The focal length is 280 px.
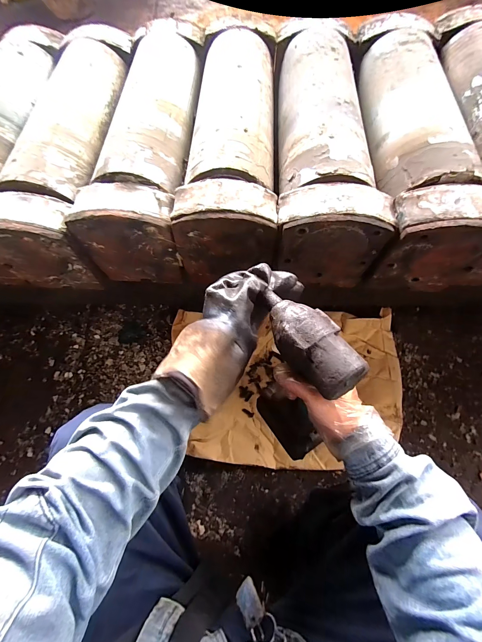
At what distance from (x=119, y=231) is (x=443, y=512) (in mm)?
520

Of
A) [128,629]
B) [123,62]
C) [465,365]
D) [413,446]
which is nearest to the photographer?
[128,629]

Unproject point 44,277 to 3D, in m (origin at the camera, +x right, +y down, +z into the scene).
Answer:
(-0.366, -0.082, 0.523)

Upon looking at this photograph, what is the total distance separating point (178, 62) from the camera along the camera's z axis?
1.922 ft

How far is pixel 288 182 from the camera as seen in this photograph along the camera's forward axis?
1.494 feet

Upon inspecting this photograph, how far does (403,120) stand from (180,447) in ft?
2.008

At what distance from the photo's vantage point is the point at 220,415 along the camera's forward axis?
2.322 feet

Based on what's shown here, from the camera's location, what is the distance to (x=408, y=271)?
469 millimetres

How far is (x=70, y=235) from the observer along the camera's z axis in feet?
1.442

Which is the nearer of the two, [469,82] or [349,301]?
[469,82]

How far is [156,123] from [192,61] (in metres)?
0.247

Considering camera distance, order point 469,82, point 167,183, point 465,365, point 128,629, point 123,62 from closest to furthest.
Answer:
point 128,629, point 167,183, point 469,82, point 123,62, point 465,365

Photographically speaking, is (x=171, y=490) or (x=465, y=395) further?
(x=465, y=395)

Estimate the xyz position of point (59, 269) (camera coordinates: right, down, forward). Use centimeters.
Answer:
(-31.5, -9.0, 48.7)

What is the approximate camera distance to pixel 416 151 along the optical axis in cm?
43.8

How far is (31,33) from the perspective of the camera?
646 millimetres

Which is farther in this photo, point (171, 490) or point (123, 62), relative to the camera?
point (123, 62)

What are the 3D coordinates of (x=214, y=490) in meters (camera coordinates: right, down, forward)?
(-0.066, 0.421, 0.697)

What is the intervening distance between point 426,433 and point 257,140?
0.808 meters

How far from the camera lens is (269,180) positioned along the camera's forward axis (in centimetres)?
46.6

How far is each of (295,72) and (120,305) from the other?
0.736 m

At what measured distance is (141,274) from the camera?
1.769 ft

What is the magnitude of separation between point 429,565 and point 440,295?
0.775 metres
